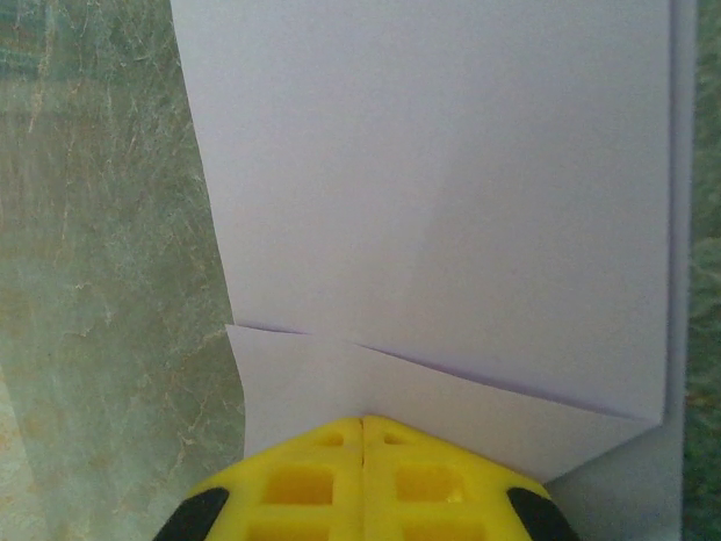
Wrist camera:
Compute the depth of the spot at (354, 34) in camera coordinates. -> Approximately 75 mm.
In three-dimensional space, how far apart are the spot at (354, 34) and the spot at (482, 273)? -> The distance is about 45 mm.
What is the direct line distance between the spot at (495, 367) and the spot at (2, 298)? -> That's roughly 442 mm.
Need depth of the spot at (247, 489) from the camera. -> The depth is 64 mm.
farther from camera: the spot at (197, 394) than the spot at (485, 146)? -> yep
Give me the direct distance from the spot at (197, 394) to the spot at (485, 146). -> Roughly 125 mm in a straight line.
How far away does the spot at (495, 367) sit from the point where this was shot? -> 70 mm from the camera.
